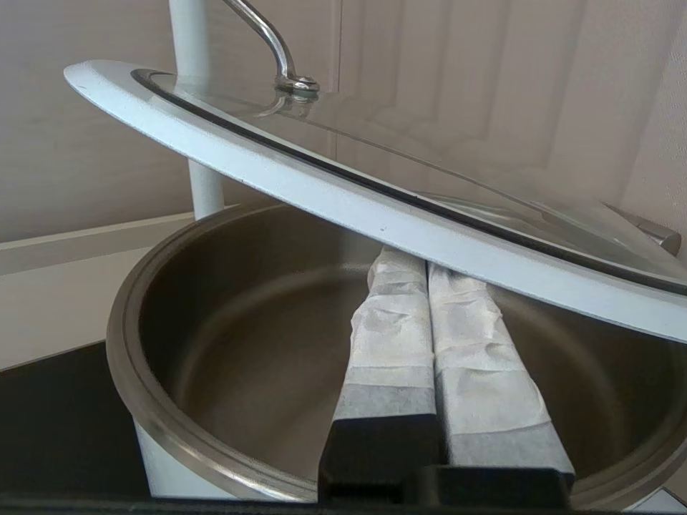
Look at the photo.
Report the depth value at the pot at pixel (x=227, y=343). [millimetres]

363 millimeters

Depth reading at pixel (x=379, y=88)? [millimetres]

611 millimeters

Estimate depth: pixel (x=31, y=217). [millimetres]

535 millimeters

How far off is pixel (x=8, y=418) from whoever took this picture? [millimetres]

326 millimeters

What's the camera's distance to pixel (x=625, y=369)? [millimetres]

275 millimeters

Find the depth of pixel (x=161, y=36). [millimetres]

546 millimeters

